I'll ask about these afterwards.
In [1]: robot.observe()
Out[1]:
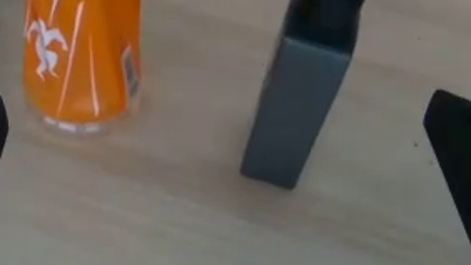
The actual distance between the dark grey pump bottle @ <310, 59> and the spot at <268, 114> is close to 0.044 meters.
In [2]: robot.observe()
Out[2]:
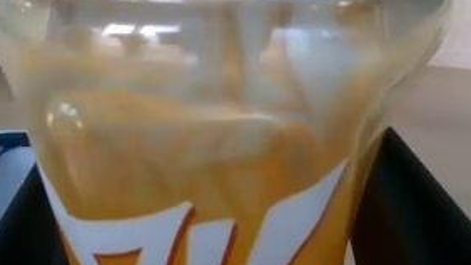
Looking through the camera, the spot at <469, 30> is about 0.555 meters away.
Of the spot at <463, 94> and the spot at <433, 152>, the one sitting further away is the spot at <463, 94>.
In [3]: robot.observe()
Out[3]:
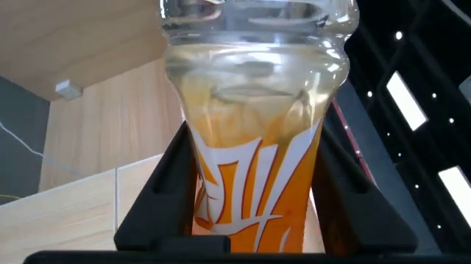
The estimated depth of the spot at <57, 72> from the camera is 1.141 meters.
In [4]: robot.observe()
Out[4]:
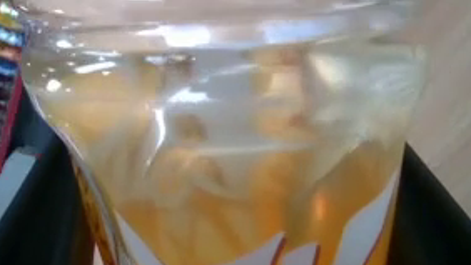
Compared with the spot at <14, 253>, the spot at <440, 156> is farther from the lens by 0.222 meters.
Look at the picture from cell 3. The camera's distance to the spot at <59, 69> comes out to 1.133 meters.
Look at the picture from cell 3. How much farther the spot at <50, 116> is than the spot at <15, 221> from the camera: 0.860 meters.
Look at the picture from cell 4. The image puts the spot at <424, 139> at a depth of 0.322 meters.
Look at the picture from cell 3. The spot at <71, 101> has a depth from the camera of 1.365 meters.
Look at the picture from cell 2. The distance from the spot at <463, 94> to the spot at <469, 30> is 0.075 meters.
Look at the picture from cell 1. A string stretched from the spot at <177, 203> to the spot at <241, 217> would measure 0.037 meters.
